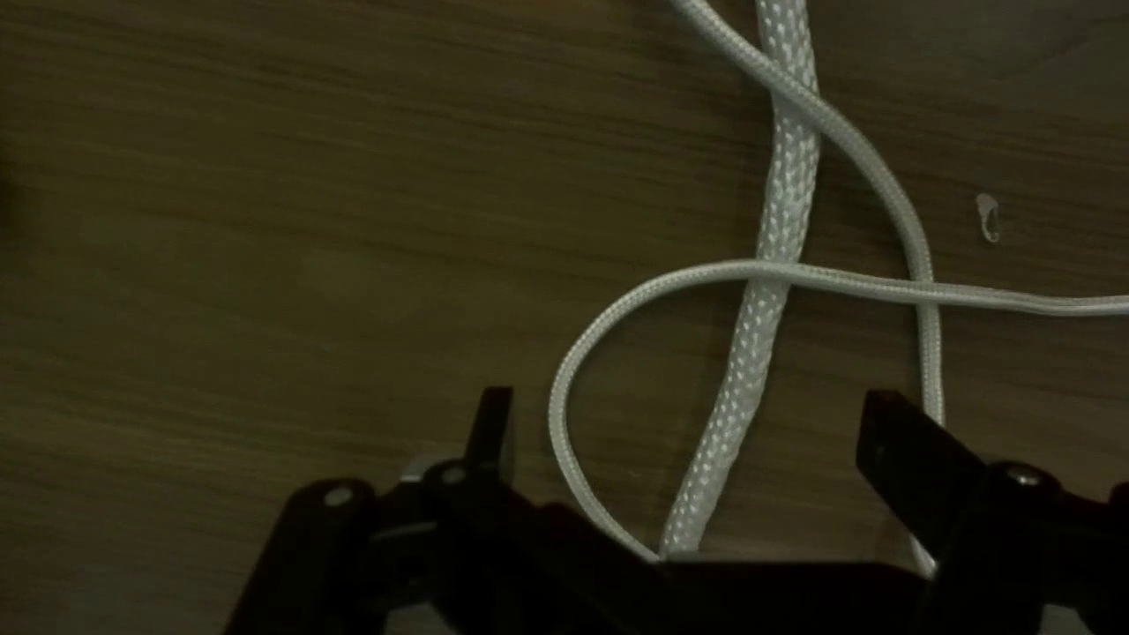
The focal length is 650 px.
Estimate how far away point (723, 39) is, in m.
0.19
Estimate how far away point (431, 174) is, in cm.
20.4
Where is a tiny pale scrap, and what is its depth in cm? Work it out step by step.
Position in the image: (988, 217)
Opposite edges: (985, 193), (994, 244)
Span in pixels = sqrt((994 - 985)^2 + (244 - 193)^2) = 52 px
Real span: about 1.7 cm
Depth = focal length * real span / span in pixels = 650 * 1.7 / 52 = 21.2 cm
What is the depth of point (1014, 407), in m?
0.23
